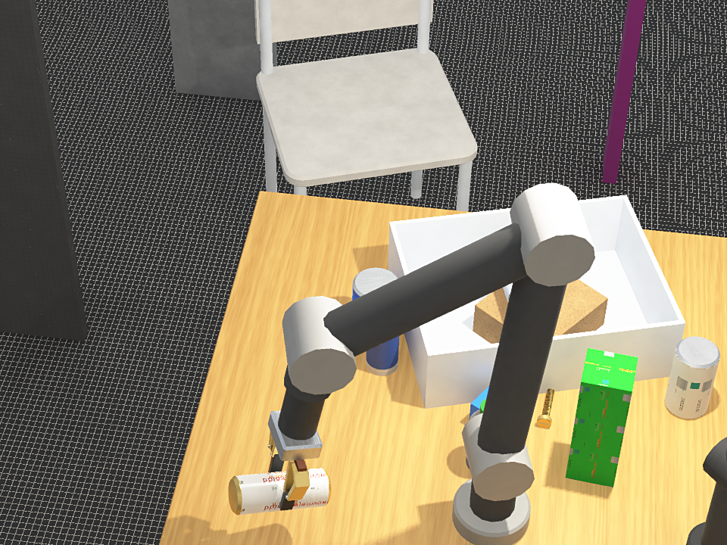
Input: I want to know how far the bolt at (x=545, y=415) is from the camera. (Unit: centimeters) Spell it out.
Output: Two hundred thirty-six centimetres
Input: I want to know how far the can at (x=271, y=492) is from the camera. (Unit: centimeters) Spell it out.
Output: Two hundred eleven centimetres
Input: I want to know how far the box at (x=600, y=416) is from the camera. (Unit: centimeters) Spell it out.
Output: Two hundred nineteen centimetres
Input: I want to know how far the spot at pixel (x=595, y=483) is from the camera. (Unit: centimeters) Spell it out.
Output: Two hundred twenty-nine centimetres
